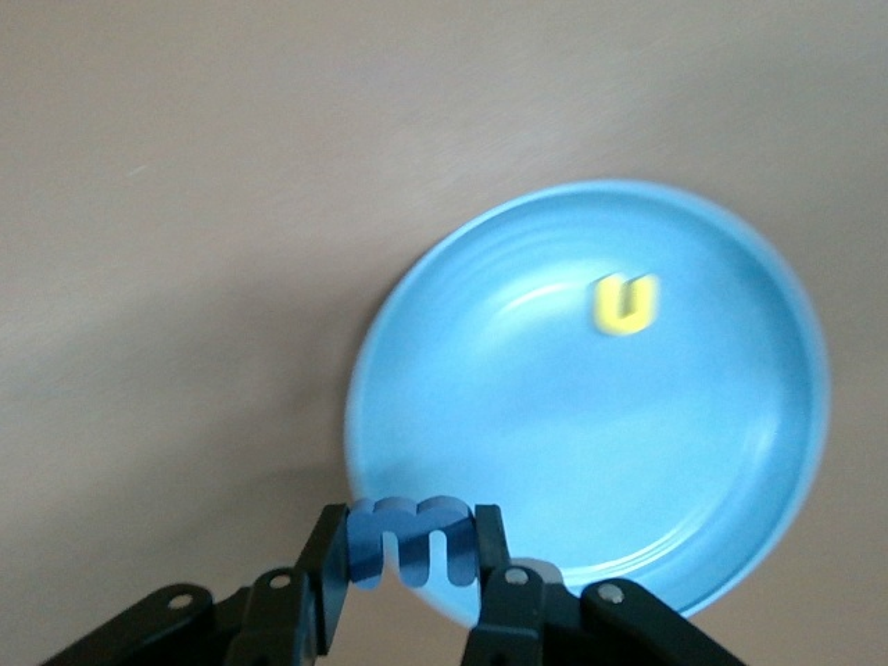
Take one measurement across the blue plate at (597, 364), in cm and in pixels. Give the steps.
True span ≈ 19.1 cm
Edge pixels: (397, 288), (813, 473)
Span in the image = √((813 − 397)² + (473 − 288)²) = 455 px
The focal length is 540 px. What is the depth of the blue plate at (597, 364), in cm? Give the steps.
Distance from the camera = focal length × true span / span in the image = 540 × 19.1 / 455 = 22.7 cm
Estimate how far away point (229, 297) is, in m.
0.221
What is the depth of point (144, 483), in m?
0.231
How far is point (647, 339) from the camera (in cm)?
23.1
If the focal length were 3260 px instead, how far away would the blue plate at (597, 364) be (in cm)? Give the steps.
Distance from the camera = focal length × true span / span in the image = 3260 × 19.1 / 455 = 136.8 cm
